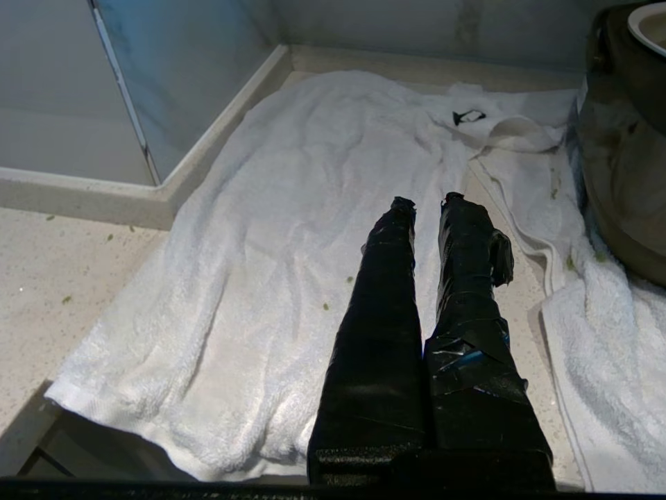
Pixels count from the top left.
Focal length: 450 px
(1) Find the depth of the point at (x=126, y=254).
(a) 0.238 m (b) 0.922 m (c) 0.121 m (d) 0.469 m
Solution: d
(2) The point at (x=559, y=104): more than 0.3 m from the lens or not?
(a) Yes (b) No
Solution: a
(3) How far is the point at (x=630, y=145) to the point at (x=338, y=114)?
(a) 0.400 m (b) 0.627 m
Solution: a
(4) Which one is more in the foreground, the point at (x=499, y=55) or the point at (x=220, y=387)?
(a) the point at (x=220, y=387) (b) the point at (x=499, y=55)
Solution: a
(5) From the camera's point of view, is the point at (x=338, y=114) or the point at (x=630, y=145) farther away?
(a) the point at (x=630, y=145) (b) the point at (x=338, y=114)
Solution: b
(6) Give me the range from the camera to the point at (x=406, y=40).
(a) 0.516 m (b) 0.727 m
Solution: b
